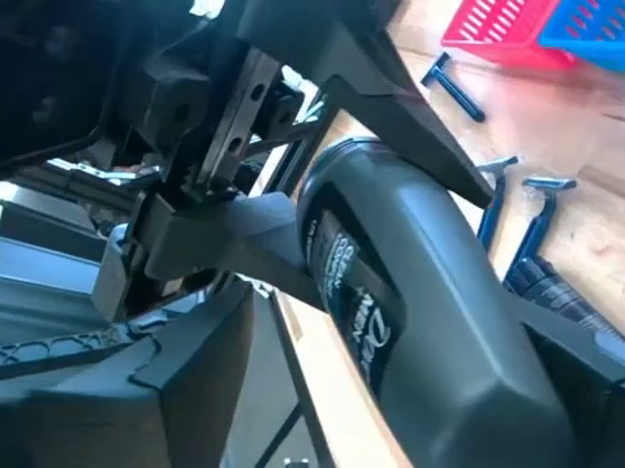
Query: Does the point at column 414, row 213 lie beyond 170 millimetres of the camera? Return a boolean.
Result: False
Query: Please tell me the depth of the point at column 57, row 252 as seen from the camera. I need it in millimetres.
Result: 2563
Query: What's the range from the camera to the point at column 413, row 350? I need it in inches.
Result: 2.6
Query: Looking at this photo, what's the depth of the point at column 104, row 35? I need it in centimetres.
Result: 11.1
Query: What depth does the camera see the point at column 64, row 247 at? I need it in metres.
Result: 2.587
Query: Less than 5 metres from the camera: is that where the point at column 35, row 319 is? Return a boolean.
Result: True
